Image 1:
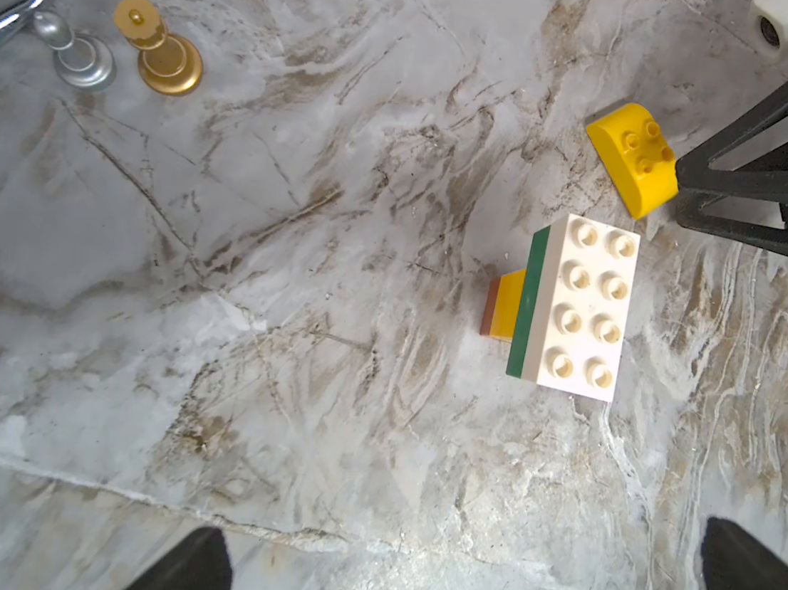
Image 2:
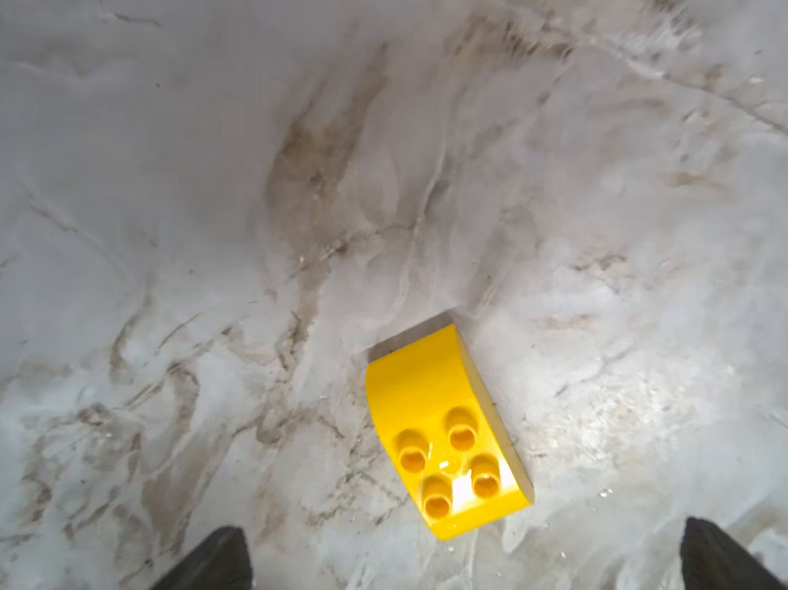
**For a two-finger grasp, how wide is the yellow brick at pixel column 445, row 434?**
about 0.035 meters

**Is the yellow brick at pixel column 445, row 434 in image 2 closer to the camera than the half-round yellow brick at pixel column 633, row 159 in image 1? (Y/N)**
Y

